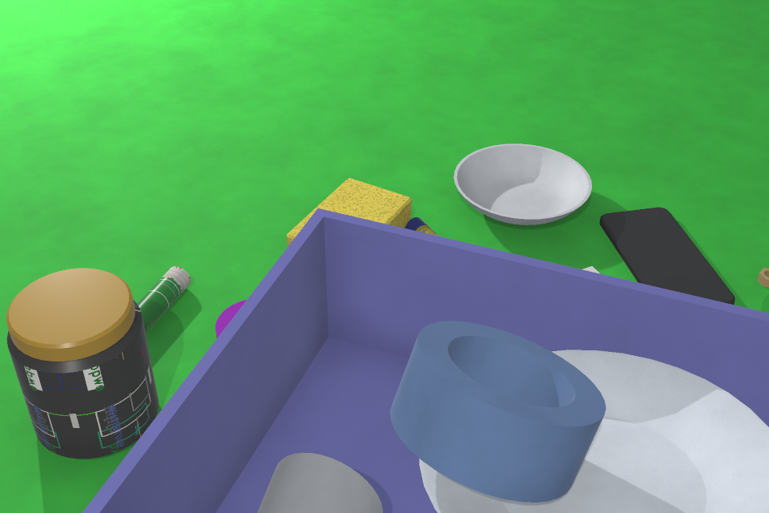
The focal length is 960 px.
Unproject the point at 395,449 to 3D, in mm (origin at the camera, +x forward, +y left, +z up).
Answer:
(675, -8, -135)

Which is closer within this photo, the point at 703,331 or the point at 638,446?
the point at 638,446

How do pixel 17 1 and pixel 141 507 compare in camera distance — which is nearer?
pixel 141 507

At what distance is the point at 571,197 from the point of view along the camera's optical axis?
909 mm

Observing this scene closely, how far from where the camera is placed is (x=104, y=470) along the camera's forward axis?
66.2cm

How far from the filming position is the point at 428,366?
0.513 m

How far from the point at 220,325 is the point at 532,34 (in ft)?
2.148

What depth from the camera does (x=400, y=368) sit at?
738 millimetres

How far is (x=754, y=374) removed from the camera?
25.02 inches

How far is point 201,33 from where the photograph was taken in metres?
1.214

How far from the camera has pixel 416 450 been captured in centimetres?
51.6

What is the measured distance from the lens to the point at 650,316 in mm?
639

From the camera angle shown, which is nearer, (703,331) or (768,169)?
(703,331)

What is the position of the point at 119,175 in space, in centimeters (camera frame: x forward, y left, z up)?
(95.5, 26.2, 8.1)

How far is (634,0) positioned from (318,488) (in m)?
0.963

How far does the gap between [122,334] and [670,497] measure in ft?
1.159

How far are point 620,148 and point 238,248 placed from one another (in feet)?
1.360
